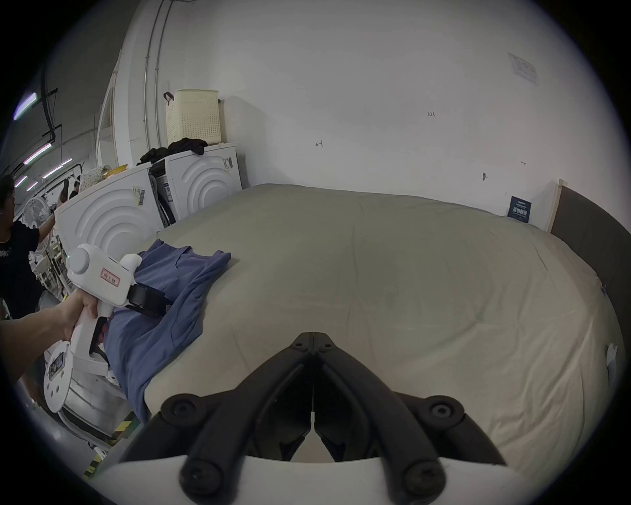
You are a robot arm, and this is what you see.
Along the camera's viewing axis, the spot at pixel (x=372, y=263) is 38.5 cm out.
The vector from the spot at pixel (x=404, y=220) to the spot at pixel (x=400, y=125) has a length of 61.3 cm.
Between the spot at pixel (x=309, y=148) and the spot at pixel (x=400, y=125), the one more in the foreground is the spot at pixel (x=400, y=125).
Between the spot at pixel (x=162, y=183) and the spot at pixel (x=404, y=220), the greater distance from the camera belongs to the spot at pixel (x=162, y=183).
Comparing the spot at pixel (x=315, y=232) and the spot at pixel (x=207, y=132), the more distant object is the spot at pixel (x=207, y=132).
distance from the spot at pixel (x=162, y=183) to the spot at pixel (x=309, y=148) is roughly 89.1 cm
